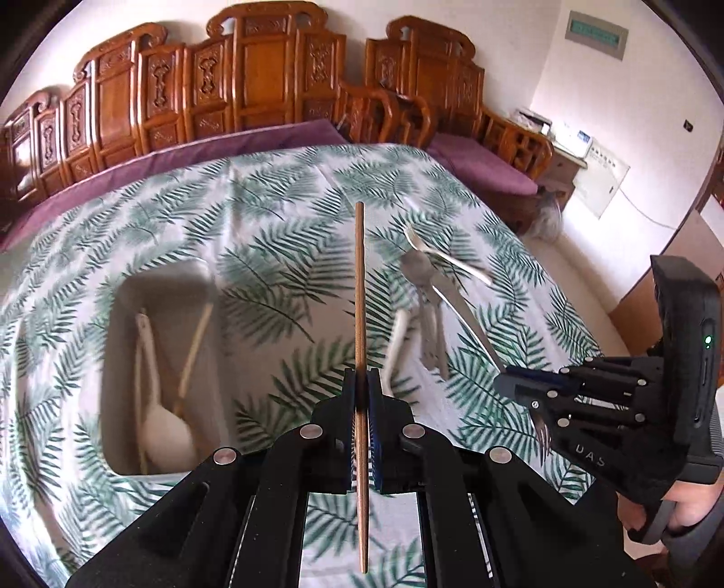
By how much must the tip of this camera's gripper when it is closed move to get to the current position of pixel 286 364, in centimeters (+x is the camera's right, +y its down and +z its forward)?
(-7.2, 1.9, 12.8)

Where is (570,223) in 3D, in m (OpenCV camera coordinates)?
(1.350, -0.549, 1.368)

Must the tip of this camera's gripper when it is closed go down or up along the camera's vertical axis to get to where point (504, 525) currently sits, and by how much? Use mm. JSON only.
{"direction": "down", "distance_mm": 16}

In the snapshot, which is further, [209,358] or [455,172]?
[455,172]

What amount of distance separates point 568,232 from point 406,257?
1.710 metres

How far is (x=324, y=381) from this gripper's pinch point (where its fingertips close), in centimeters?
13.3

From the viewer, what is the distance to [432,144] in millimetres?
968

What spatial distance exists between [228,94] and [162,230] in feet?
3.035

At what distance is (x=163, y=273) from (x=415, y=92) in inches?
54.69

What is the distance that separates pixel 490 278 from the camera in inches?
14.55

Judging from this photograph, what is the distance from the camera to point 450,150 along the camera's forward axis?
962 millimetres

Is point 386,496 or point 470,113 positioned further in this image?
point 470,113

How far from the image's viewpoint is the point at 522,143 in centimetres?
100.6

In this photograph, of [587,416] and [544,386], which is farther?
[544,386]

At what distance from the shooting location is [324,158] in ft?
1.789

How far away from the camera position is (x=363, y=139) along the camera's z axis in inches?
33.05

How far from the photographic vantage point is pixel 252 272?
32.1 cm

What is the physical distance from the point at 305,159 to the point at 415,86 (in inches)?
39.13

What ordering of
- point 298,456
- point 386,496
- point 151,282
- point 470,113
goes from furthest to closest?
point 470,113, point 151,282, point 386,496, point 298,456

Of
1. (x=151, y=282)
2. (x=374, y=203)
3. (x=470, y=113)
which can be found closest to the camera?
(x=151, y=282)

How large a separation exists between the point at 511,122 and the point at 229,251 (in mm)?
1478

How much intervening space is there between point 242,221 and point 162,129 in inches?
39.56

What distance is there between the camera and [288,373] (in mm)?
253

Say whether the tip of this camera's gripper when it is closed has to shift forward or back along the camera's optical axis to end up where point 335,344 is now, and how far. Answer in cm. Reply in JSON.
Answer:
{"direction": "forward", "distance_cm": 15.0}

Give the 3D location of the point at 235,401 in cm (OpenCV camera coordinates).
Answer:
(-11.5, 8.6, 22.6)

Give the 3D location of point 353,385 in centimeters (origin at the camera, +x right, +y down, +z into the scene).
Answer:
(-0.3, 3.1, 11.0)

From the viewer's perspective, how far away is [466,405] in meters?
0.256
